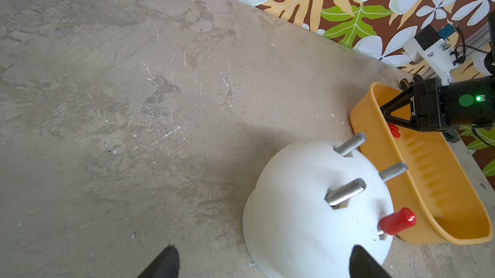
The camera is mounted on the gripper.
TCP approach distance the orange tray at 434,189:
253 mm
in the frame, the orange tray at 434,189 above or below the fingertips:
above
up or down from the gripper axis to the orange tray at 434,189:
down
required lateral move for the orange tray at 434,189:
right
